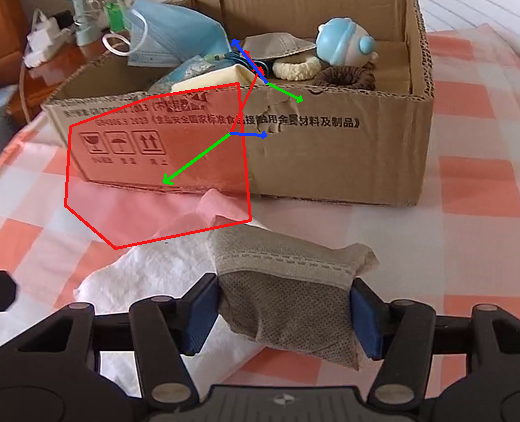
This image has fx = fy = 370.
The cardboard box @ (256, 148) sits 21.1 centimeters from the camera.
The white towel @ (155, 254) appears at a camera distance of 21.5 centimeters.
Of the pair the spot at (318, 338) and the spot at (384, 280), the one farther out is the spot at (384, 280).
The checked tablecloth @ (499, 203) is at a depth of 20.7 centimeters.
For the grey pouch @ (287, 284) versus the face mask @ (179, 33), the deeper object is the face mask.
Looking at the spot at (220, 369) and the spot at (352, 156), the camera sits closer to the spot at (220, 369).
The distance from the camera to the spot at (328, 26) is 29.3 centimeters.
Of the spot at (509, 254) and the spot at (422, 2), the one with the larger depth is the spot at (422, 2).
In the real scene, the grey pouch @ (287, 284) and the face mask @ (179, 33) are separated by 27.3 centimeters, point to point.
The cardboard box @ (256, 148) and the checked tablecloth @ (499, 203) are 15.7 centimeters apart.
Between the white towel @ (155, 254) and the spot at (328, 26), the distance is 23.1 centimeters.
